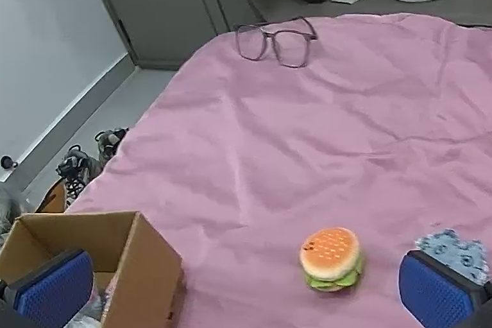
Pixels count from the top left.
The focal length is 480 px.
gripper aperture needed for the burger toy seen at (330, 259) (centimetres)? 5.0 cm
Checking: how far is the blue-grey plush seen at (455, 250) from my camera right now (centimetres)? 34.3 cm
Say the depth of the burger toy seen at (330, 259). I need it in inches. 14.6 in
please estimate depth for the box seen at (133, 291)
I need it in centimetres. 35.9 cm
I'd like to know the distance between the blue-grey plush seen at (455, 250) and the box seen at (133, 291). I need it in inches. 10.0 in
